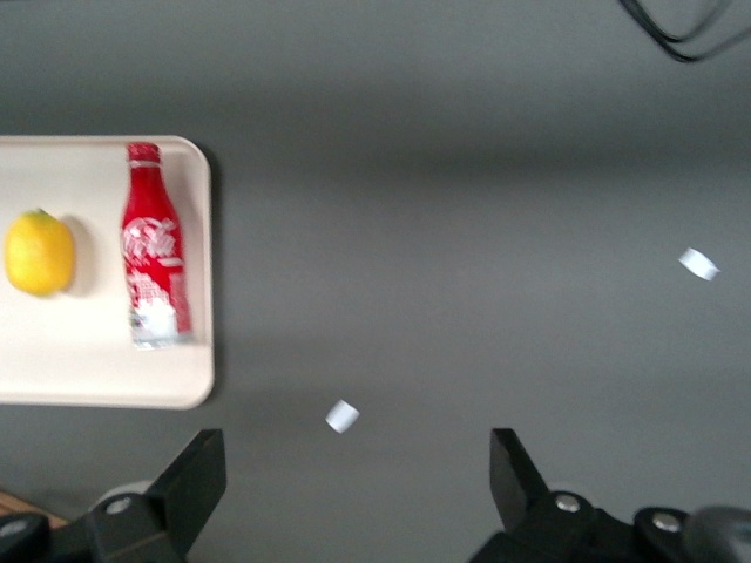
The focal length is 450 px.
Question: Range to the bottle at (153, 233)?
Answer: It's about 41.0 centimeters away.

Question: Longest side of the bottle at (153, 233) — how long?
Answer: around 19.1 centimeters

